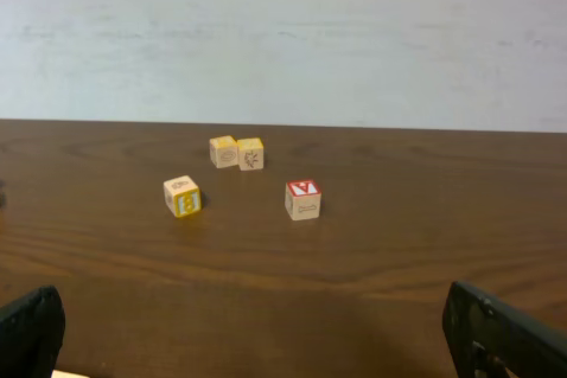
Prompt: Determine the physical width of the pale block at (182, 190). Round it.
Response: About 4 cm.

